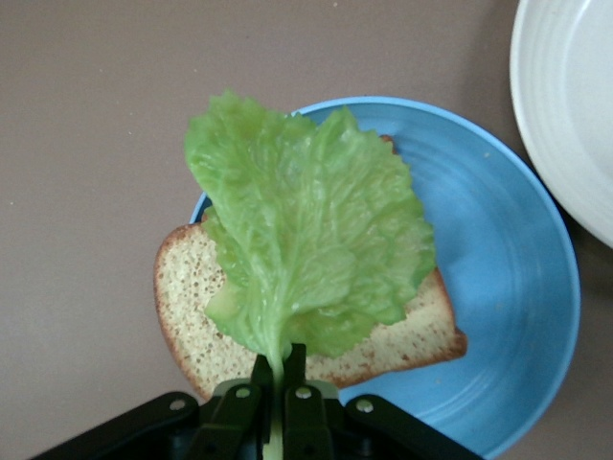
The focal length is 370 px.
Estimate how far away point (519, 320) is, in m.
0.184
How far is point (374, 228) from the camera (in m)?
0.139
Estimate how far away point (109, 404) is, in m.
0.263
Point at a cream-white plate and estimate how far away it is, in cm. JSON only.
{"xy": [562, 37], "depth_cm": 16.8}
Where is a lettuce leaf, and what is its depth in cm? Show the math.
Pixel: (316, 224)
Edge pixels: (298, 114), (330, 356)
Size in the image = √((330 - 298)² + (356 - 114)²) = 244 px
True size ≈ 9.5 cm
Depth = focal length × true size / size in the image = 370 × 9.5 / 244 = 14.4 cm
